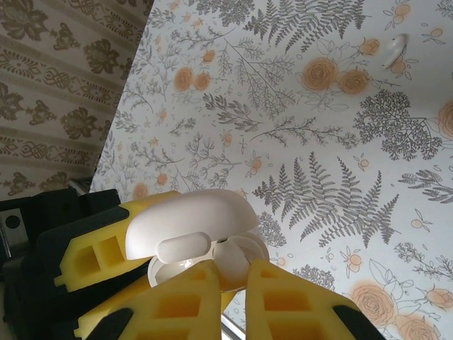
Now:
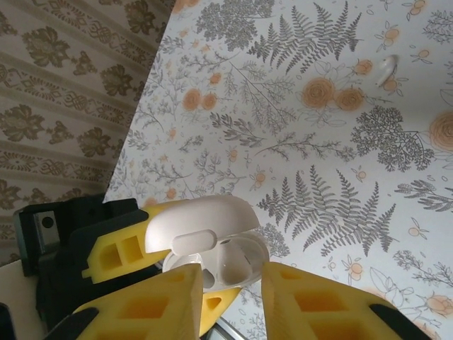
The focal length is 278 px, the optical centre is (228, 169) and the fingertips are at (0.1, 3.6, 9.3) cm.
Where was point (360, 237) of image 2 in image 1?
[360, 228]
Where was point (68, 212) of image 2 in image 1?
[37, 208]
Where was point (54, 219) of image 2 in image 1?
[21, 217]
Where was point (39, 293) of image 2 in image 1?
[7, 304]
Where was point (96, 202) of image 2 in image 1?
[70, 195]
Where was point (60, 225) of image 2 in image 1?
[28, 224]
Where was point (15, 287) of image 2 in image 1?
out of view
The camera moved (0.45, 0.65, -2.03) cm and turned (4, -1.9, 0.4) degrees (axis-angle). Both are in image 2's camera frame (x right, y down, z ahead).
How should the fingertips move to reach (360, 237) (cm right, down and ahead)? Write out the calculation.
In image 1: (360, 228)
Lens distortion: small
Corrected for the turn = (360, 228) rotated by (-4, 1.9, -0.4) degrees = (374, 249)
Disparity in x = 374 - 360 = 14 px
Pixels from centre = 374 - 228 = 146 px
Depth = (focal length * move right - pixels from centre * move ahead) / disparity = (278 * 0.45 - 146 * (-2.03)) / 14 = (125.1 - (-296.38)) / 14 = 421.48 / 14 = 30.1 cm
Right of the camera: about 14.5 cm
Down from the camera: about 7.4 cm
From the fingertips = (right, down, depth) - fingertips = (14.5, 7.4, 30.1) - (0.1, 3.6, 9.3) = (14.4, 3.8, 20.8) cm
Between the fingers? no
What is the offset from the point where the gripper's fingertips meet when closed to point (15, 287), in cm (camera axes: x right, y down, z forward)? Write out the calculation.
In image 1: out of view, so can't triangulate
Depth: about 13.0 cm
Right of the camera: about -10.1 cm
Down from the camera: about 5.6 cm
From the fingertips = (right, down, depth) - fingertips = (-10.1, 5.6, 13.0) - (0.1, 3.6, 9.3) = (-10.2, 2.0, 3.7) cm
Between the fingers? no
